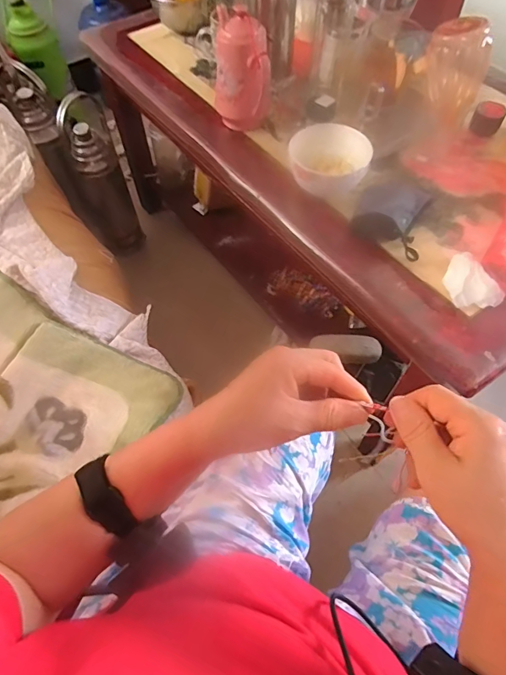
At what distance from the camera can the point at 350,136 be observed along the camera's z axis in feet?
2.425

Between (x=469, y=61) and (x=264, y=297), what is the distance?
633 mm

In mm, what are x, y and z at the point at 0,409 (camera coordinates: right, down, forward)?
(-354, 102, 581)

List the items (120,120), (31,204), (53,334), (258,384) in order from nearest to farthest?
(258,384)
(53,334)
(31,204)
(120,120)

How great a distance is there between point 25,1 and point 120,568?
1.741 metres

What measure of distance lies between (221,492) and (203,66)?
0.917 meters

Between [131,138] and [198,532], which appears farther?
[131,138]

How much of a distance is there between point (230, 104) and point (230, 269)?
44.8cm

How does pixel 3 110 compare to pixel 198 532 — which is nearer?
pixel 198 532

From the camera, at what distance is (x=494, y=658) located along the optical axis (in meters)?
0.242

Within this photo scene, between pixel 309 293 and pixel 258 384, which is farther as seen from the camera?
pixel 309 293

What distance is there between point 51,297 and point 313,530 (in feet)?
2.020

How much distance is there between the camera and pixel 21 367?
23.86 inches

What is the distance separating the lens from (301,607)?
1.150 feet

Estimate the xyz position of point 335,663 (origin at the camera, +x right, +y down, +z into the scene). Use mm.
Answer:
(63, 248, 302)

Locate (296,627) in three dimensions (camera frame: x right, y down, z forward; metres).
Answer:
(0.036, 0.237, 0.326)

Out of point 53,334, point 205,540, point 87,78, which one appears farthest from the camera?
point 87,78

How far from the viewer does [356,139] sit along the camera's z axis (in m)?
0.738

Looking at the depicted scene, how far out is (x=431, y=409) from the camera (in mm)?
284

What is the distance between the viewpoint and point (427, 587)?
0.432 meters

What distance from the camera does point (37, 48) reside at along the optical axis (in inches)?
57.22

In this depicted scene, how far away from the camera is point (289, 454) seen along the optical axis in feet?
1.666

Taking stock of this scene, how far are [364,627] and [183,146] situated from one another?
882mm
